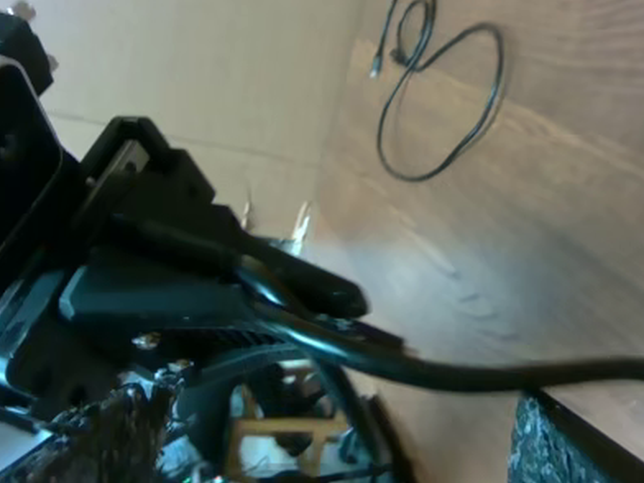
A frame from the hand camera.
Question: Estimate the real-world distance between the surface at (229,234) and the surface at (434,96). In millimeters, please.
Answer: Roughly 472 mm in a straight line.

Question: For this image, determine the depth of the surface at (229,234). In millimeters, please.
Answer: 157 mm or so.

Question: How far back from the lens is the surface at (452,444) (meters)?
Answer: 0.481 m from the camera.

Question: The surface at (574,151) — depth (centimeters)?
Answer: That's 38.0 cm.

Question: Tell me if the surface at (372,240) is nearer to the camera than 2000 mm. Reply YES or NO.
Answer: YES

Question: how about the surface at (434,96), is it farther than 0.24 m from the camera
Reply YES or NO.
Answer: YES

